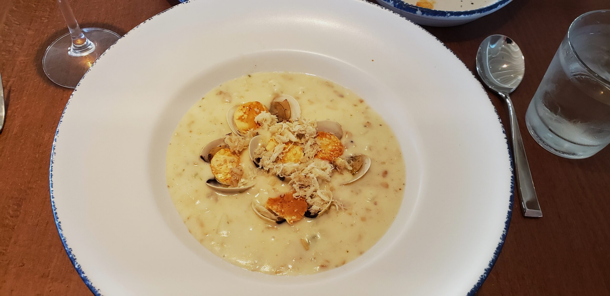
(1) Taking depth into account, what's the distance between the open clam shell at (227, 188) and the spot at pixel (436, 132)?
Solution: around 13.3 cm
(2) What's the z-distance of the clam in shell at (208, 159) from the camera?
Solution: around 26.5 cm
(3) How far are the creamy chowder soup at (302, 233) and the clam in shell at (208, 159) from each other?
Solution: around 7.8 cm
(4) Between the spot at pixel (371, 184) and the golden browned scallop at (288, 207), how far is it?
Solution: around 5.7 cm
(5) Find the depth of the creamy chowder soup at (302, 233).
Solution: around 24.2 cm
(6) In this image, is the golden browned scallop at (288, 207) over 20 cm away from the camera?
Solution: yes
